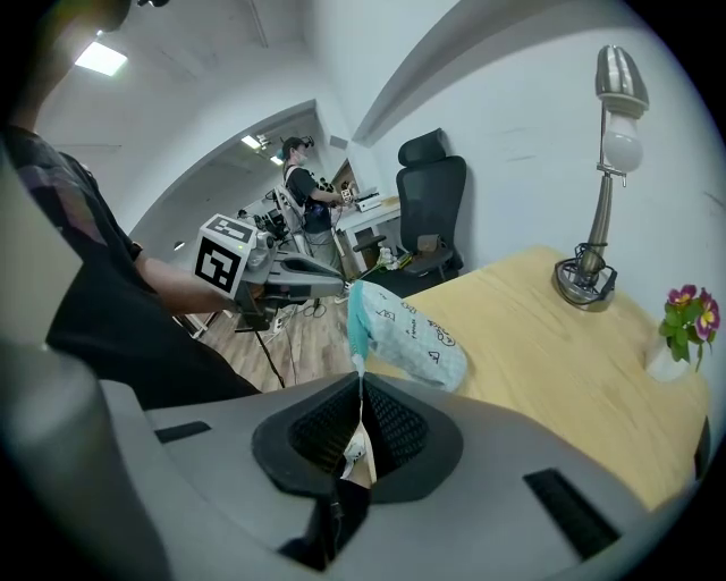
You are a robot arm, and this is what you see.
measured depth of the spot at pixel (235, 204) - 3.683 m
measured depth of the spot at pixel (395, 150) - 1.149 m
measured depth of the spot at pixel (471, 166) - 0.616 m
